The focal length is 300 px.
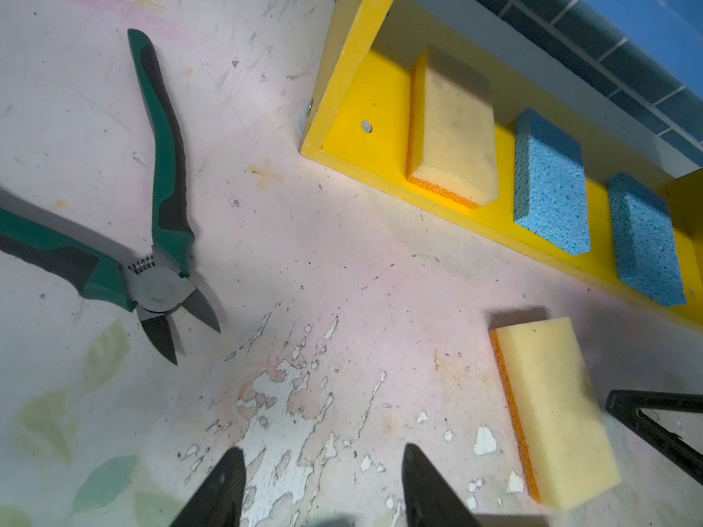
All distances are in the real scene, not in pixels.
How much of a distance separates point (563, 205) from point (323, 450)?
28.3 cm

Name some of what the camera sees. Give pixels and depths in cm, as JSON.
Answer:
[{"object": "tan sponge", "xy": [453, 136], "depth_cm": 23.8}]

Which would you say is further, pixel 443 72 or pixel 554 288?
pixel 554 288

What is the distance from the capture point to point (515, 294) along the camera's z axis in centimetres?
27.1

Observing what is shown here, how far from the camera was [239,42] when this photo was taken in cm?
22.2

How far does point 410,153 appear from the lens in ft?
0.781

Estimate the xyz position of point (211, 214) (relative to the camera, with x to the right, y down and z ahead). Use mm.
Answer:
(-86, -27, 174)

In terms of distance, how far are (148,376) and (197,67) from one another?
18.9cm

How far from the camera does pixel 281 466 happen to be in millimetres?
149

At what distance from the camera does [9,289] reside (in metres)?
0.121

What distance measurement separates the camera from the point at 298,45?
24.7cm

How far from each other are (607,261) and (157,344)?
0.396 metres

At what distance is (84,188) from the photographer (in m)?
0.148

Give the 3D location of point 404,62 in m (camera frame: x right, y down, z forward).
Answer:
(0.044, -0.161, 0.276)

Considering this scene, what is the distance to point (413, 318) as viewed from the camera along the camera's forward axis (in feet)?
0.710

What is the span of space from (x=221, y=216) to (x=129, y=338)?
80mm

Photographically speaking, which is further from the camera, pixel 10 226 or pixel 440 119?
pixel 440 119

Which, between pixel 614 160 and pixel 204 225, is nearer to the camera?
pixel 204 225
